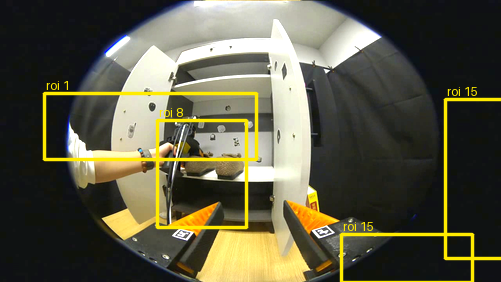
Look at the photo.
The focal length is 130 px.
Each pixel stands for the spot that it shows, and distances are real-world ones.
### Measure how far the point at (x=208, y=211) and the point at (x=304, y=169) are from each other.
Around 0.14 m.

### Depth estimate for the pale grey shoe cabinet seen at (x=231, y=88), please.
Around 0.58 m.

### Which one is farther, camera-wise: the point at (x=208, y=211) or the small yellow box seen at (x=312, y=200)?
The small yellow box seen at (x=312, y=200).

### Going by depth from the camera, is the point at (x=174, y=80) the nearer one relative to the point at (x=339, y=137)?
Yes.

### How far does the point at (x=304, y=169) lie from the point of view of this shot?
Around 0.17 m.

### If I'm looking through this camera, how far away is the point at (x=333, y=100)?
Around 0.80 m.

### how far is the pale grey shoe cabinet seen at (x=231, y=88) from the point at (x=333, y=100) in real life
Around 0.82 m.

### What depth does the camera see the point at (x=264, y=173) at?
Around 0.55 m.

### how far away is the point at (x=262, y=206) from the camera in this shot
Around 0.52 m.

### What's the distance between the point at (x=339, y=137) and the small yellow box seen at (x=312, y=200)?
Around 0.67 m.

